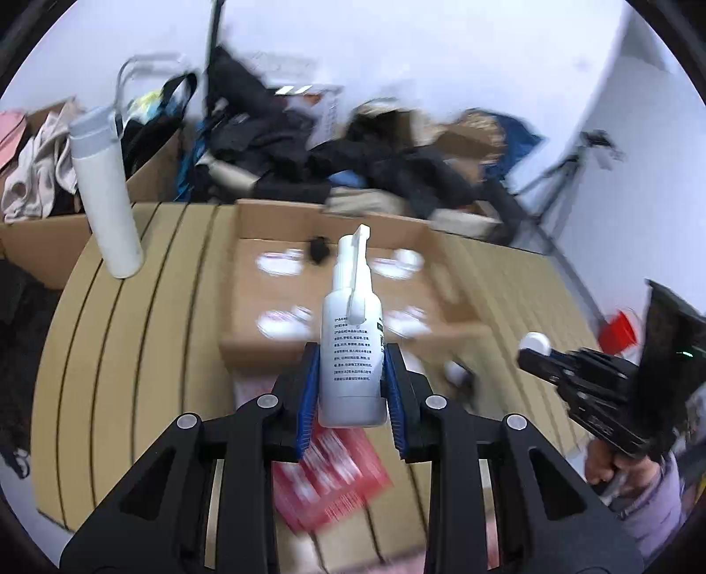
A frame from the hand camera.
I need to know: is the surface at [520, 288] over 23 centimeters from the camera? yes
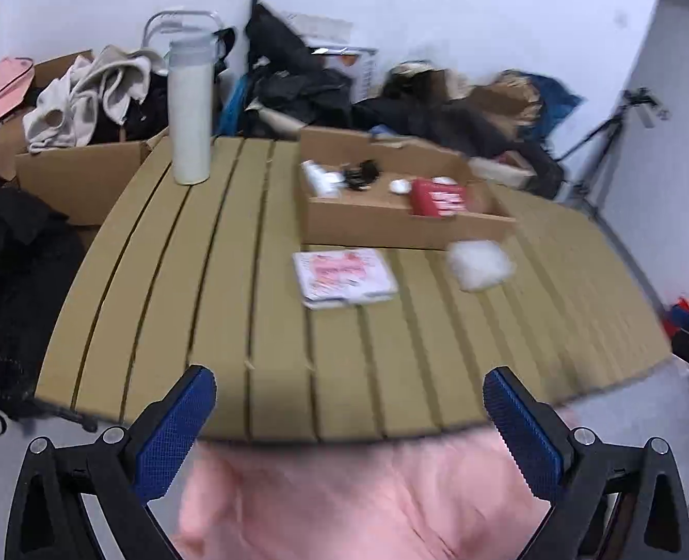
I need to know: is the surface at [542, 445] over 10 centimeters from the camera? no
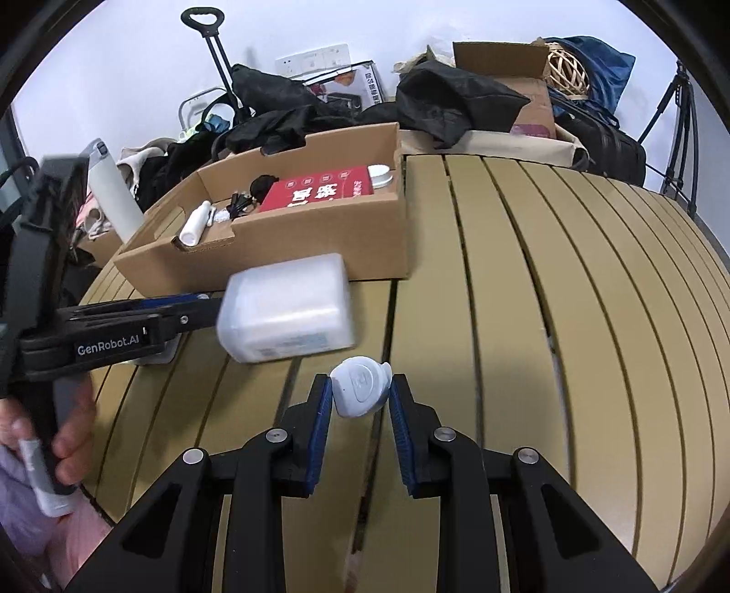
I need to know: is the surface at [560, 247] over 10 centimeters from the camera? yes
